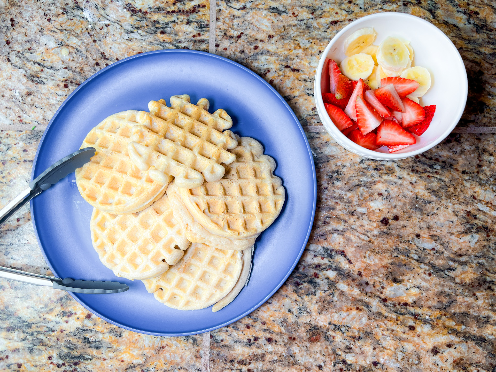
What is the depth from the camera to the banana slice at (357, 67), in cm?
39.8
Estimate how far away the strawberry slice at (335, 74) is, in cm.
39.7
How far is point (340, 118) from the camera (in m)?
0.394
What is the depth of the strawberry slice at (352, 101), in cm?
39.3
